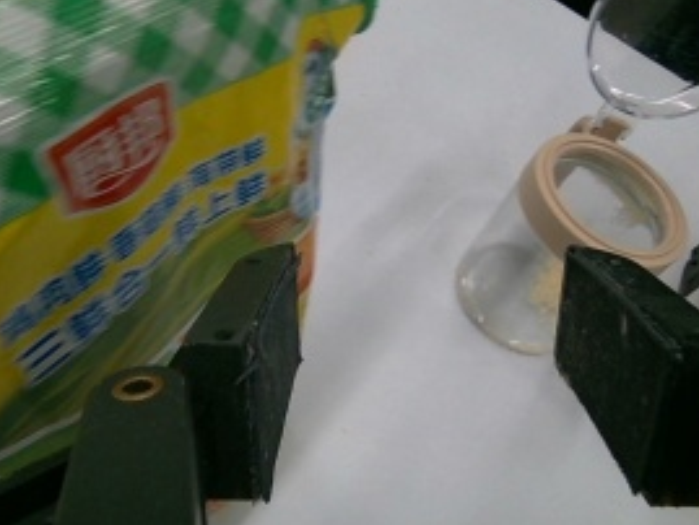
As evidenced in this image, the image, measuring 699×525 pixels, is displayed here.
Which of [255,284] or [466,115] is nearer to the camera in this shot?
[255,284]

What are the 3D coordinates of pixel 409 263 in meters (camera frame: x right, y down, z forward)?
(0.034, 0.001, 0.322)

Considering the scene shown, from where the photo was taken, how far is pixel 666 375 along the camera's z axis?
7.0 centimetres

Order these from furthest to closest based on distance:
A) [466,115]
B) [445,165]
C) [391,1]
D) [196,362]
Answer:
[391,1], [466,115], [445,165], [196,362]

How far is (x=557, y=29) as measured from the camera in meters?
0.51

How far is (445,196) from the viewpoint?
1.176 feet

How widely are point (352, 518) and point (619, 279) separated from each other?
188 millimetres

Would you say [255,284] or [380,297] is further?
[380,297]

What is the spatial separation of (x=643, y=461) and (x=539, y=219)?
7.17 inches

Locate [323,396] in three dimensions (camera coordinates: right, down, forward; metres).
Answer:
(-0.012, 0.063, 0.265)

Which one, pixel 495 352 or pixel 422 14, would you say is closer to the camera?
pixel 495 352

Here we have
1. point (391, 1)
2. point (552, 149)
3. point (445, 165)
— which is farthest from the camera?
point (391, 1)

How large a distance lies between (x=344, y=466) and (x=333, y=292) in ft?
0.30

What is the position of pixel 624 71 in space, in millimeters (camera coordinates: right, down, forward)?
(130, -90, 263)

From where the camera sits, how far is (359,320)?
29.3 cm

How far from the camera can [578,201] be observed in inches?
10.82

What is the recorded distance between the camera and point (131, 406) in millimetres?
68

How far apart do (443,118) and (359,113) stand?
0.06m

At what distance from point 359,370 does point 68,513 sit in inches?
9.01

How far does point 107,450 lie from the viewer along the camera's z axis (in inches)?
2.39

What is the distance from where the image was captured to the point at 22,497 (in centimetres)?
6.7

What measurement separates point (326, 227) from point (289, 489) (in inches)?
5.68

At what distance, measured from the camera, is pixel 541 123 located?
428 millimetres
